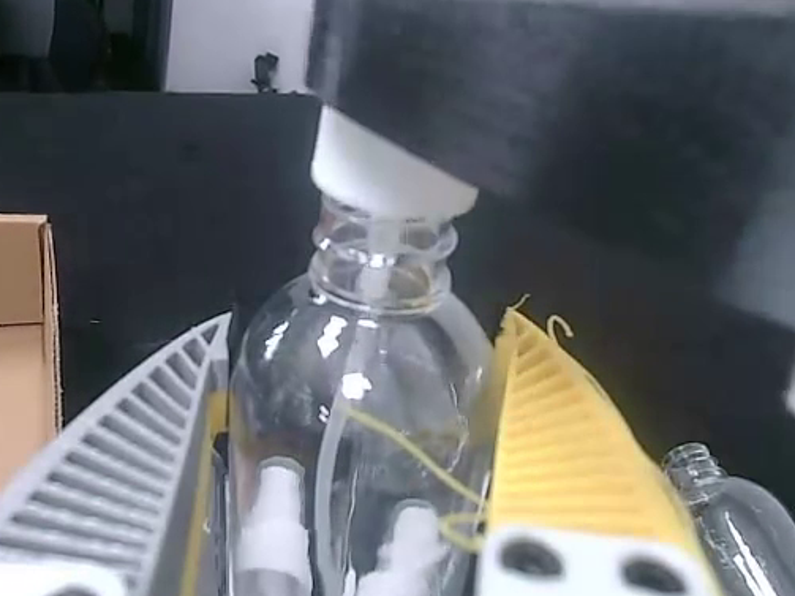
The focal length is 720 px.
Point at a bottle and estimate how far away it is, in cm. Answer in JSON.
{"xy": [364, 361], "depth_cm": 10.5}
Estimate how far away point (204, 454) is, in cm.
10.2
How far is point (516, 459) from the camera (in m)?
0.089
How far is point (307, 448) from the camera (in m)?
0.105
